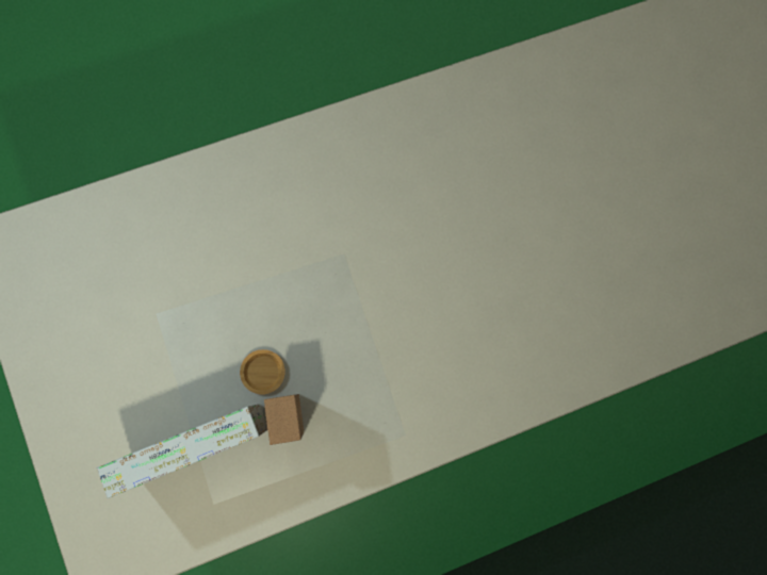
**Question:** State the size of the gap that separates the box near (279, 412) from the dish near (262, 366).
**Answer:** About 0.7 cm

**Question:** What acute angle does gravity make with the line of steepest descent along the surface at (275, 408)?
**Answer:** About 90°

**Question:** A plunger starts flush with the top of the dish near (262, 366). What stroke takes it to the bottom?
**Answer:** About 0.7 cm

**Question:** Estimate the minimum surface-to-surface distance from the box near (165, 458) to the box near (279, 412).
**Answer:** About 1.0 cm

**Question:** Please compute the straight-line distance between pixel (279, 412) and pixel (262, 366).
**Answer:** About 14.4 cm

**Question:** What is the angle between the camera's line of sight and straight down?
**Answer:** About 10°

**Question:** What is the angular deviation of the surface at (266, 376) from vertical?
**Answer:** About 90°

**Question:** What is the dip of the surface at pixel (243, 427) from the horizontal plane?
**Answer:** About 0°

